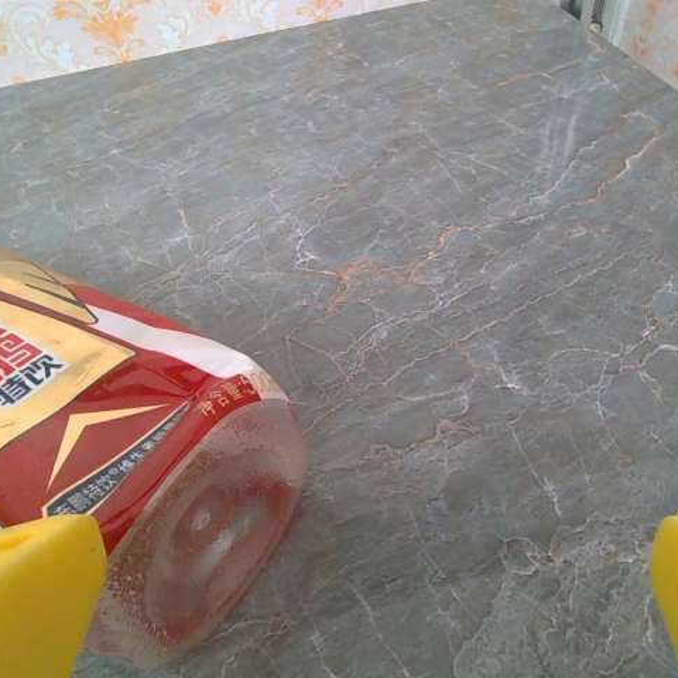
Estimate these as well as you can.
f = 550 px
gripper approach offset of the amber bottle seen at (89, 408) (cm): 3.2
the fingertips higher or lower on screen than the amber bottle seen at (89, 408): lower
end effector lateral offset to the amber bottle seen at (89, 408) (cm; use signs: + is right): -6.3
